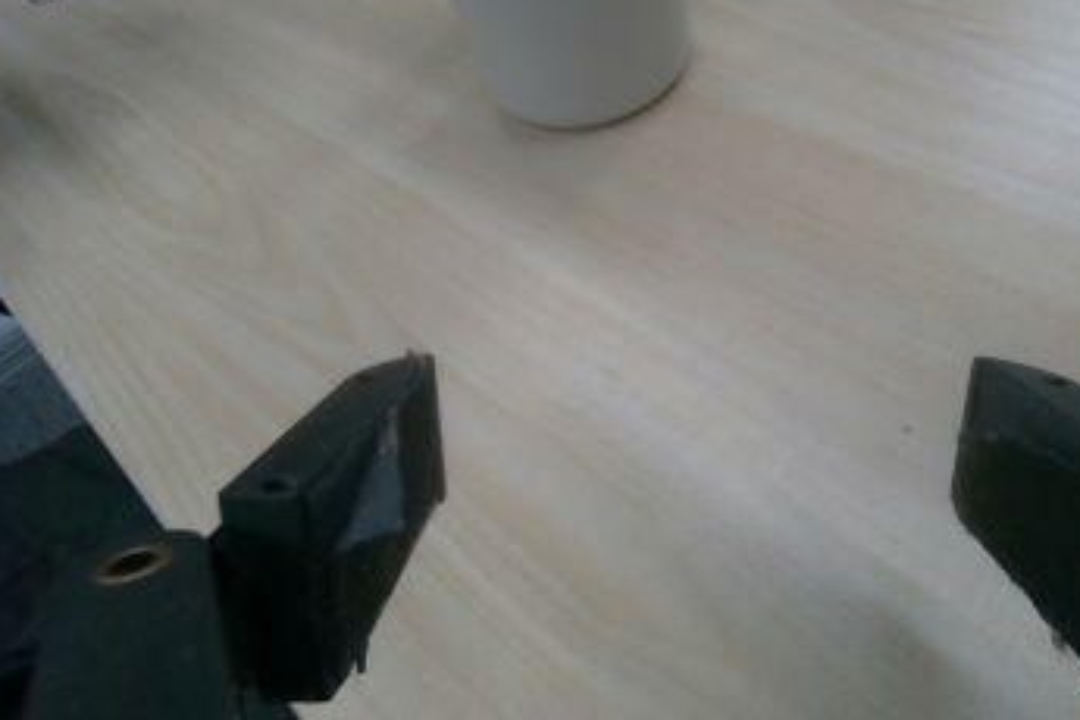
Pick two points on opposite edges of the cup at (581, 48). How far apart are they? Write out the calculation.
True size ≈ 6.6 cm
Edges: (474, 48), (687, 48)
Size in pixels = 687 - 474 = 213 px
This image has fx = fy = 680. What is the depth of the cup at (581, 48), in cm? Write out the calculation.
Distance from the camera = focal length · true size / size in pixels = 680 · 6.6 / 213 = 21.1 cm
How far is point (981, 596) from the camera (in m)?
0.124
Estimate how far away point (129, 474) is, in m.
0.174
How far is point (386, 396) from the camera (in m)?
0.084
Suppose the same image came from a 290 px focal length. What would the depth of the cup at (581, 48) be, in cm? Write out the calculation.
Distance from the camera = focal length · true size / size in pixels = 290 · 6.6 / 213 = 9.0 cm
